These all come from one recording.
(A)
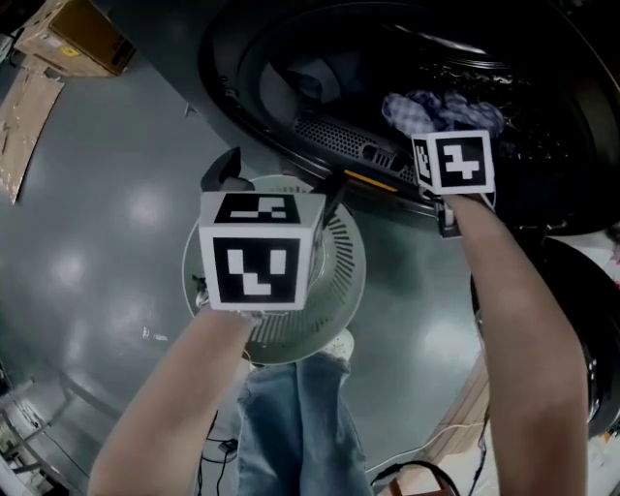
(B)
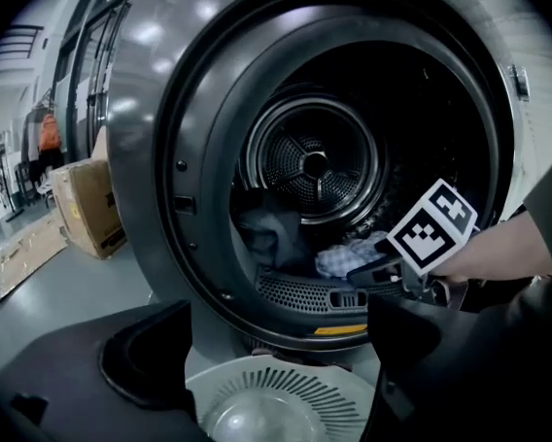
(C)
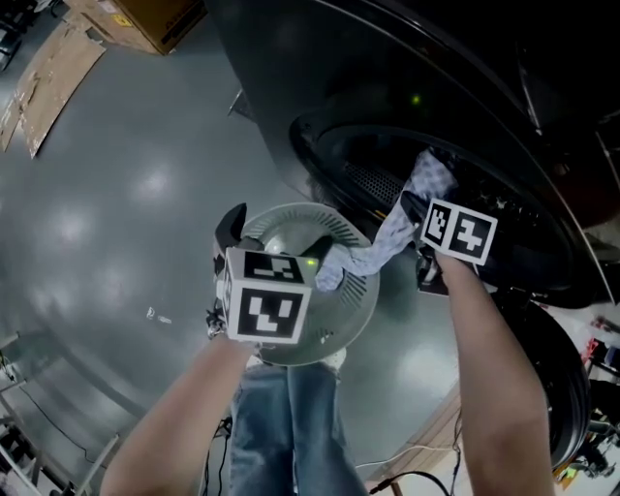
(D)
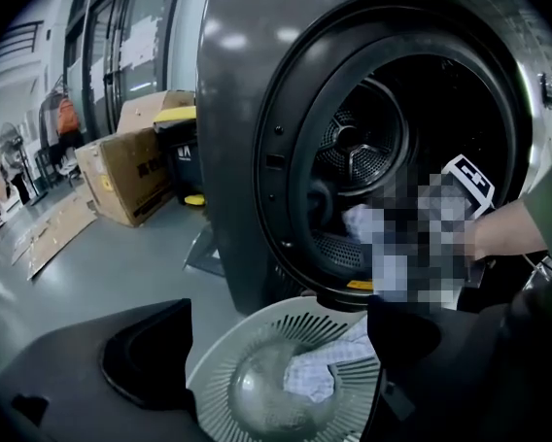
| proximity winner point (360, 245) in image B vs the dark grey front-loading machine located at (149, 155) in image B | The dark grey front-loading machine located at (149, 155) in image B. |
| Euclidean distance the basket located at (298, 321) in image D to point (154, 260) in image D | 644 mm. |
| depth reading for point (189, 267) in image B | 133 mm. |
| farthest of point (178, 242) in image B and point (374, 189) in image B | Point (374, 189) in image B. |
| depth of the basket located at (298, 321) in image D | 265 mm. |
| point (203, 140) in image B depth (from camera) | 87 mm. |
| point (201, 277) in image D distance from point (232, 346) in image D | 395 mm. |
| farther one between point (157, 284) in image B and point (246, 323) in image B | Point (246, 323) in image B. |
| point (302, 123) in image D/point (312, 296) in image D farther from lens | Point (312, 296) in image D. |
